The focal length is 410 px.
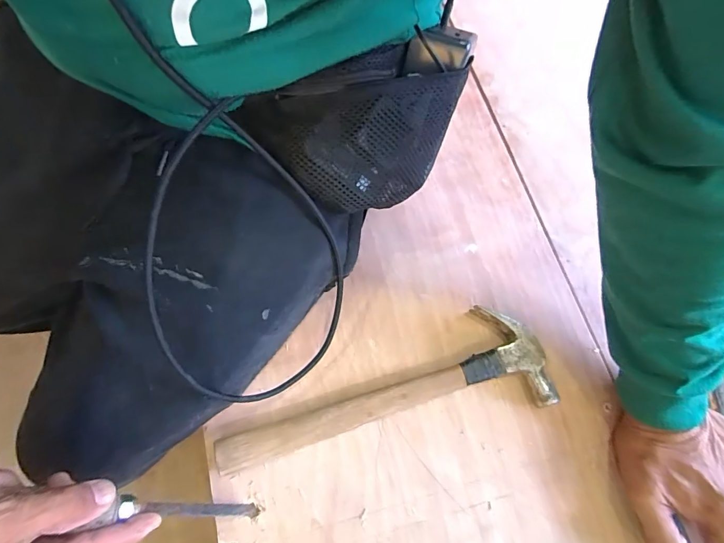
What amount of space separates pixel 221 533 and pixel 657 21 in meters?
0.458

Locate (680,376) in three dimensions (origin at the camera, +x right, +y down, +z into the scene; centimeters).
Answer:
(24.2, 8.0, 32.0)

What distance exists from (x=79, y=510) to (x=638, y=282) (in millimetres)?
419

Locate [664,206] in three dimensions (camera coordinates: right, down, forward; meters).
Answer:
(0.188, -0.041, 0.263)

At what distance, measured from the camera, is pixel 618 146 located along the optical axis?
26.8 cm

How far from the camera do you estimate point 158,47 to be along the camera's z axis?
8.74 inches

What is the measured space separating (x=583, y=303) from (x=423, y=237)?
0.591 ft

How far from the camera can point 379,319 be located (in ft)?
1.365

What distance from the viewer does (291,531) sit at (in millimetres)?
345

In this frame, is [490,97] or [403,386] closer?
[403,386]

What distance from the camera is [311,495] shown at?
355mm

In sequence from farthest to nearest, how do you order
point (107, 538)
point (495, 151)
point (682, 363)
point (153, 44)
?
point (495, 151)
point (682, 363)
point (107, 538)
point (153, 44)

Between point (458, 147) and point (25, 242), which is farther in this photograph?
point (458, 147)

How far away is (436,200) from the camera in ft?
1.549

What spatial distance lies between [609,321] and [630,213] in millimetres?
127

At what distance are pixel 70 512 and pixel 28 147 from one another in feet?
1.001

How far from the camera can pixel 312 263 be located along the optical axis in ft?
1.096

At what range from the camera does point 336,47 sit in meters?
0.258

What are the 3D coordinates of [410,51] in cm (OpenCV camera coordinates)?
(3.8, -17.4, 32.3)

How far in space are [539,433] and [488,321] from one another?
11.3cm

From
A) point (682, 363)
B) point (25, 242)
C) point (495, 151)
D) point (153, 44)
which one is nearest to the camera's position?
point (153, 44)

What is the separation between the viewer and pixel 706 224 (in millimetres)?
256

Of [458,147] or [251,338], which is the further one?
[458,147]
